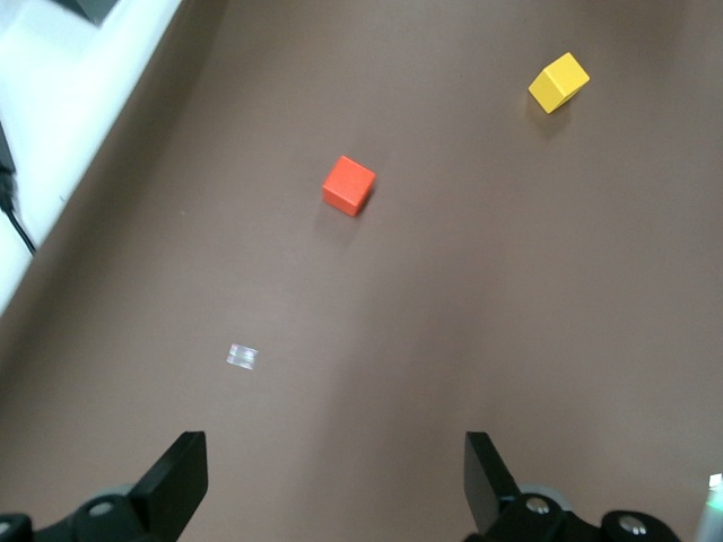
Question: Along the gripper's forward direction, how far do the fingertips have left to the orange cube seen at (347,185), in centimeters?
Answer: 38.3 centimeters.

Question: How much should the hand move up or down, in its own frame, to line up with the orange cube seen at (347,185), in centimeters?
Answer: 13.9 centimeters up.

